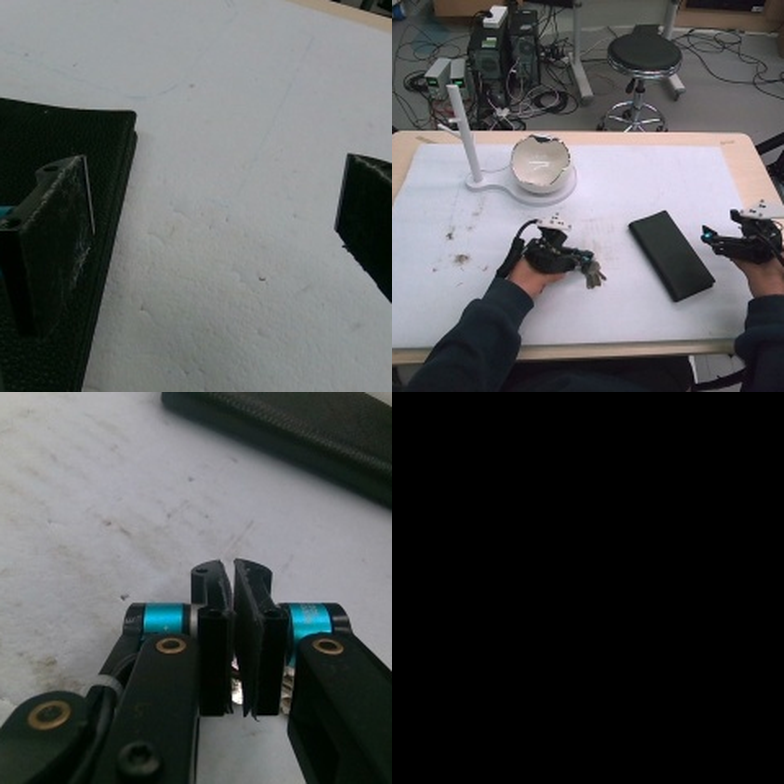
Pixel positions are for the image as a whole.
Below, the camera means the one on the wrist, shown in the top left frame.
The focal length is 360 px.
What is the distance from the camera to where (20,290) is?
7.4cm

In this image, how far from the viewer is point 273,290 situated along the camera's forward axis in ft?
0.559

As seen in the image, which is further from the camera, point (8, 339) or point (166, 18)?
point (166, 18)

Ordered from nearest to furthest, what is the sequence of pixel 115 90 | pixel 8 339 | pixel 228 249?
1. pixel 8 339
2. pixel 228 249
3. pixel 115 90

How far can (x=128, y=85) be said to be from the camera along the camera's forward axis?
249 mm

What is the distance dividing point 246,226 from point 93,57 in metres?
0.173

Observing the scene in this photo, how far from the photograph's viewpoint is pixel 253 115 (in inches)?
9.51

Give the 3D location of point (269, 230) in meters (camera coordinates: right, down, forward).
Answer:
(0.038, 0.018, 0.190)

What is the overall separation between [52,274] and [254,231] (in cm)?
12.3

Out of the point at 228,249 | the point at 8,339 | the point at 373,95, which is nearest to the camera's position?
the point at 8,339

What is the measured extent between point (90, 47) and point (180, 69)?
0.071 metres

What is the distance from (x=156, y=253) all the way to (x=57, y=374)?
2.69 inches

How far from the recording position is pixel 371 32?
1.049 ft

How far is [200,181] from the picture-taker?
0.671ft

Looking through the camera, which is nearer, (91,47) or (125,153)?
(125,153)

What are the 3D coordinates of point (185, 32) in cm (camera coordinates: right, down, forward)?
(-0.9, -13.4, 29.5)

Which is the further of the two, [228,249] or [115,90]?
[115,90]

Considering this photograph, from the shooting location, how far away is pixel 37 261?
0.076 m

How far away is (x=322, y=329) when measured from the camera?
161mm

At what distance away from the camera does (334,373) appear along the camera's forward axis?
15.1cm

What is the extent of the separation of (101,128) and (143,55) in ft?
0.338

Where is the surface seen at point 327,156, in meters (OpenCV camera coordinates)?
(0.081, -0.024, 0.225)

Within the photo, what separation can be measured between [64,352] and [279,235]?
0.376 ft
